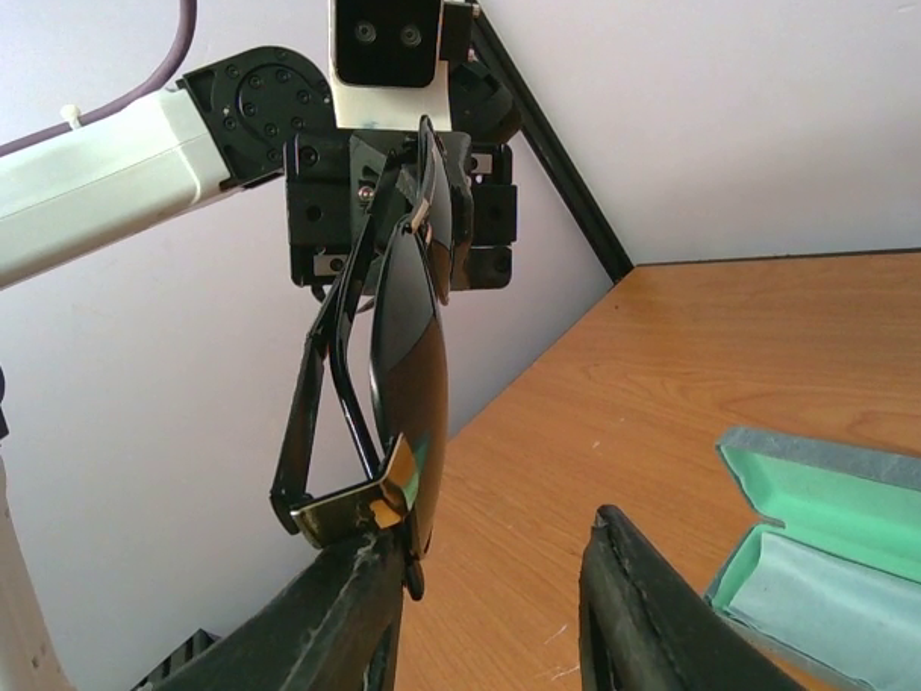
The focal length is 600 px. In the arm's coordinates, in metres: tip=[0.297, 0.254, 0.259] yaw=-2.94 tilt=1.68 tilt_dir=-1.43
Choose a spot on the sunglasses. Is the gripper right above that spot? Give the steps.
Sunglasses: pixel (408, 344)
Going straight down, the gripper lands at: (493, 526)
Offset right in the picture ≈ 0.004 m
Offset up in the picture ≈ 0.004 m
Picture right, in the arm's axes = (cos(yaw), sin(yaw)) = (cos(-2.94), sin(-2.94)) = (-0.980, -0.200)
Picture up, in the arm's axes = (-sin(yaw), cos(yaw)) = (0.200, -0.980)
Move = offset right * picture right + offset up * picture up = 0.004 * (-0.980, -0.200) + 0.004 * (0.200, -0.980) = (-0.003, -0.005) m
Goal = tip + move = (0.297, 0.254) + (-0.003, -0.005) = (0.294, 0.249) m
Length of the move = sqrt((-0.003)^2 + (-0.005)^2) = 0.006 m
Lined up (within 0.02 m)? 0.006 < 0.02, so yes
